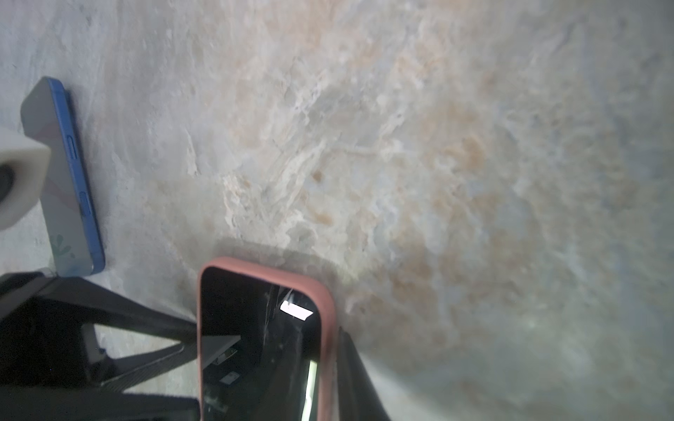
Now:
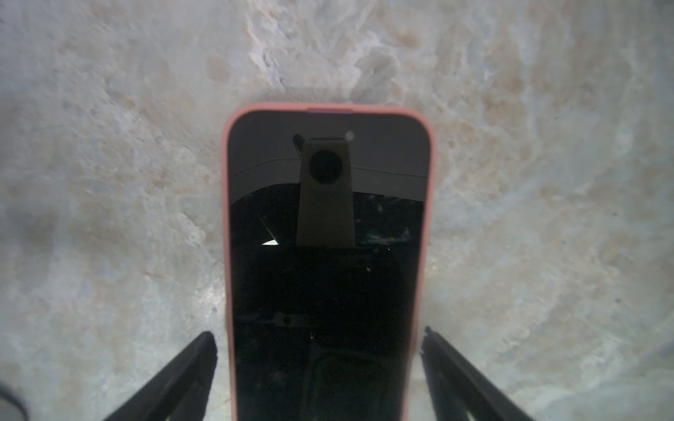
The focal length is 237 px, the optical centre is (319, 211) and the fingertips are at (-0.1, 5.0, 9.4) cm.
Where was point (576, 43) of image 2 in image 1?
[491, 239]
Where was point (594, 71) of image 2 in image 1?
[519, 271]
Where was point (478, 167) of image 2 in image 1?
[389, 338]
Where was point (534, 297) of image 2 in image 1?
out of view
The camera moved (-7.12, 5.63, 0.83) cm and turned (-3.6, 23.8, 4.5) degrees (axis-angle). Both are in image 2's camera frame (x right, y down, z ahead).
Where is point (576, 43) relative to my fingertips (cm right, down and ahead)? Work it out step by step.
In image 1: (491, 239)
Lens distortion: small
Corrected for the turn = (491, 239) rotated by (3.6, -23.8, -4.5) degrees = (371, 213)
Parallax in x = 371 - 576 = -205 px
Pixels from centre = 371 - 319 = 52 px
Depth = (focal length * move right - pixels from centre * move ahead) / parallax = (237 * (-7.12) - 52 * 0.83) / (-205) = (-1687.44 - 43.16) / (-205) = -1730.6 / (-205) = 8.4 cm
Right of the camera ≈ 9.2 cm
Down from the camera ≈ -5.6 cm
Offset = (right, down, depth) - fingertips = (9.2, -5.6, 8.4) - (-0.1, 5.0, 9.4) = (9.3, -10.6, -1.0) cm
If I closed now, would that point be between the fingertips? no
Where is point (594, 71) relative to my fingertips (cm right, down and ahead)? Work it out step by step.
In image 1: (519, 271)
Lens distortion: small
Corrected for the turn = (519, 271) rotated by (3.6, -23.8, -4.5) degrees = (390, 236)
Parallax in x = 390 - 594 = -204 px
Pixels from centre = 390 - 319 = 71 px
Depth = (focal length * move right - pixels from centre * move ahead) / parallax = (237 * (-7.12) - 71 * 0.83) / (-204) = (-1687.44 - 58.93) / (-204) = -1746.37 / (-204) = 8.6 cm
Right of the camera ≈ 10.0 cm
Down from the camera ≈ -4.8 cm
Offset = (right, down, depth) - fingertips = (10.0, -4.8, 8.6) - (-0.1, 5.0, 9.4) = (10.1, -9.8, -0.8) cm
If I closed now, would that point be between the fingertips? no
